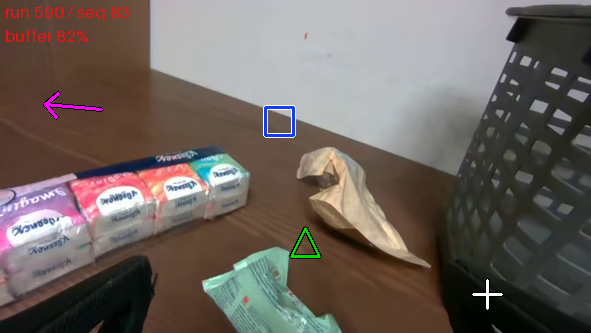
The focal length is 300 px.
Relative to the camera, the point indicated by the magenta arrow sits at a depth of 47.0 cm.
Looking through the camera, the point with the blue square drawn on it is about 62.0 cm away.
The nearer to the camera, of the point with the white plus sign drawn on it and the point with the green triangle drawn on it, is the point with the white plus sign drawn on it.
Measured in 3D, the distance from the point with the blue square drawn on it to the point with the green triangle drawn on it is 33.0 cm.
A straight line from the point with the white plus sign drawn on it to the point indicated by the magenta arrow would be 61.1 cm long.
